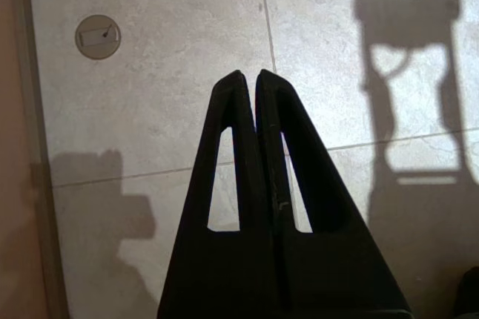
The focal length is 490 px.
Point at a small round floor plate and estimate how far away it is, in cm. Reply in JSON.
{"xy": [97, 31], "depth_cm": 63.0}
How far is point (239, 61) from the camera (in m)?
0.632
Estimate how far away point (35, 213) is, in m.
0.560
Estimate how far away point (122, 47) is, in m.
0.630
